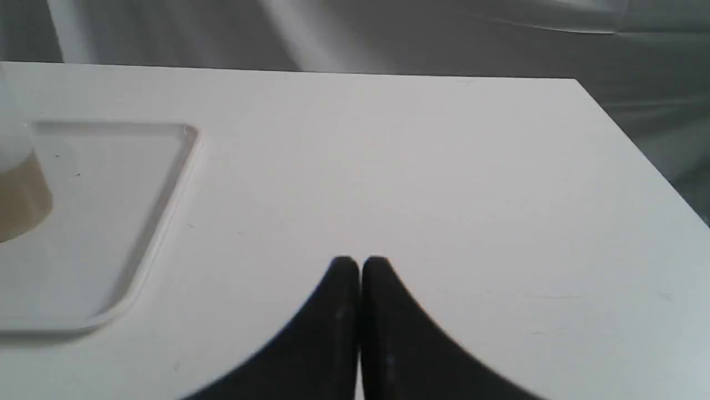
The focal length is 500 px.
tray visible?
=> Yes.
